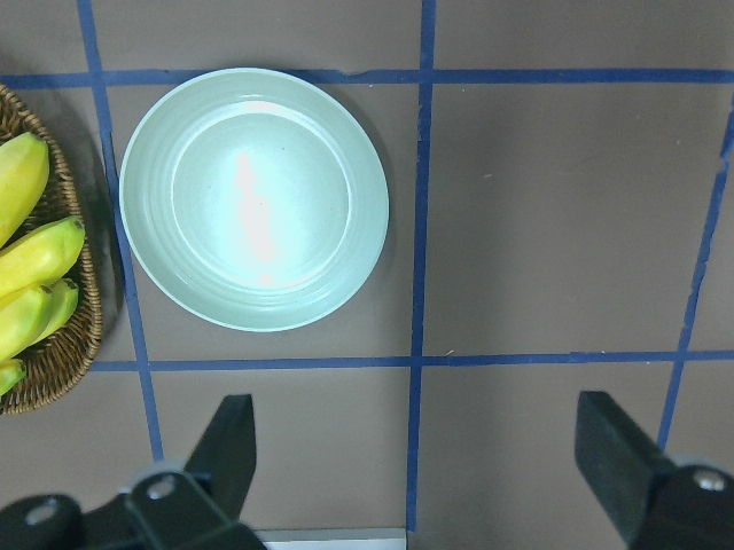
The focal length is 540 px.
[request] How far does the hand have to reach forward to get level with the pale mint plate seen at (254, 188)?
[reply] approximately 10 inches
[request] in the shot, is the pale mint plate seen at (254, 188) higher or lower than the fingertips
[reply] higher
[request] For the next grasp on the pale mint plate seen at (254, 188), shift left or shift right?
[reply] left
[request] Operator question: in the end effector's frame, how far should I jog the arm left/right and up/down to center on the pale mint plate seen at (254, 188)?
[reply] left 4 inches; up 2 inches
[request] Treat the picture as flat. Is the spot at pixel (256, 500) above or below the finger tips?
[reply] below
